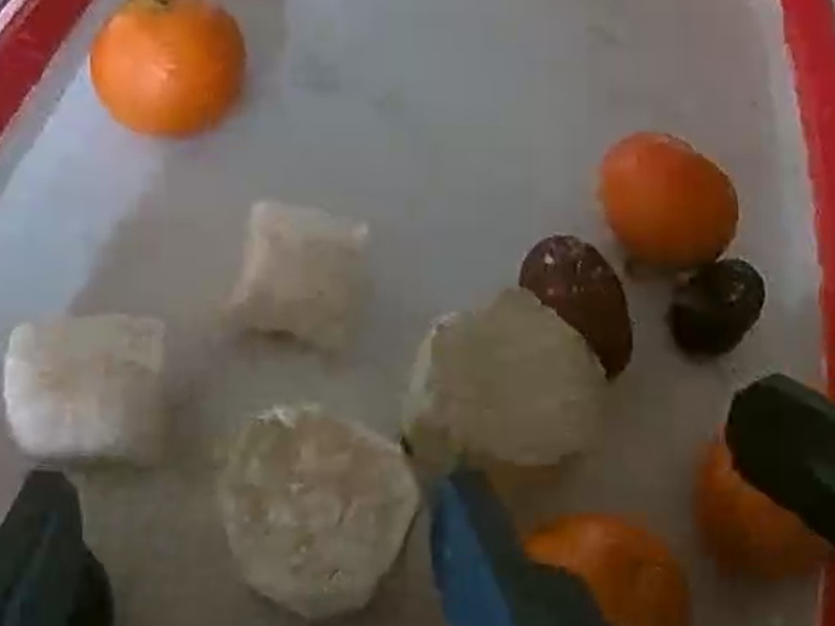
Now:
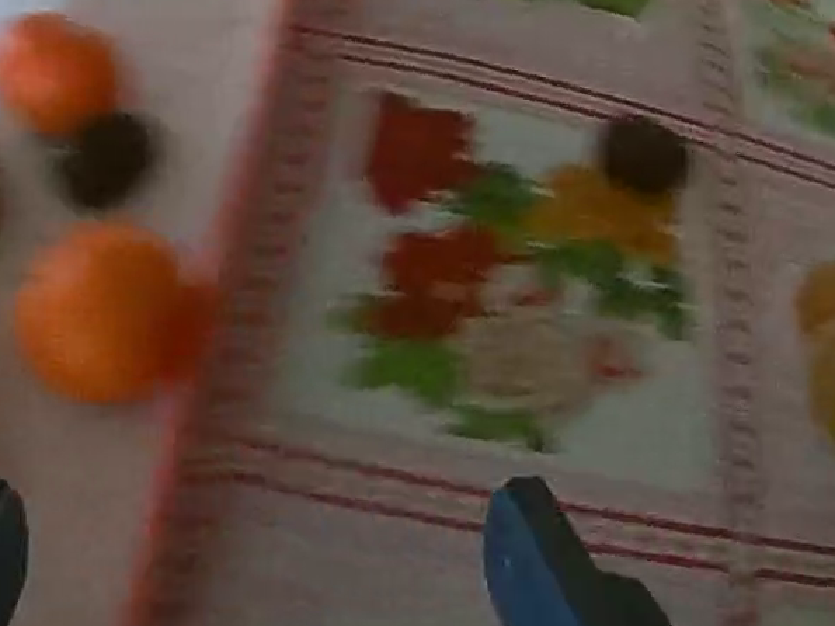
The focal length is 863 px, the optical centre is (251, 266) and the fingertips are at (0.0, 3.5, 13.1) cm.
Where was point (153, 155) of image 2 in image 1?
[761, 307]
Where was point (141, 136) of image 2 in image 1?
[759, 285]
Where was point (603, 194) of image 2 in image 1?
out of view
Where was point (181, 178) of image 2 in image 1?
[763, 330]
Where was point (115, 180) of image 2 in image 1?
[734, 329]
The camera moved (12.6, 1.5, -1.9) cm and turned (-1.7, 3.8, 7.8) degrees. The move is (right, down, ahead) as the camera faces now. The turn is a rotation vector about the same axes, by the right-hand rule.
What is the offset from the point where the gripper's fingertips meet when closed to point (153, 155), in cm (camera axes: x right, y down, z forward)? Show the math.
Match in image 1: (761, 307)
Lens distortion: too large to triangulate
Depth by eye ≈ 19.9 cm
Right of the camera = (x - centre x) · depth / focal length = (153 - 251) · 19.9 / 863 = -2.3 cm
Down from the camera = (y - centre y) · depth / focal length = (155 - 266) · 19.9 / 863 = -2.6 cm
From the fingertips = (right, down, depth) - fingertips = (-2.3, -2.6, 19.9) - (0.0, 3.5, 13.1) = (-2.3, -6.1, 6.8) cm
Between the fingers? no
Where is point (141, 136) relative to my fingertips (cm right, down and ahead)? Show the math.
Match in image 1: (759, 285)
Lens distortion: too large to triangulate
Depth by eye ≈ 19.7 cm
Right of the camera = (x - centre x) · depth / focal length = (141 - 251) · 19.7 / 863 = -2.5 cm
Down from the camera = (y - centre y) · depth / focal length = (136 - 266) · 19.7 / 863 = -3.0 cm
From the fingertips = (right, down, depth) - fingertips = (-2.5, -3.0, 19.7) - (0.0, 3.5, 13.1) = (-2.5, -6.5, 6.6) cm
Between the fingers? no
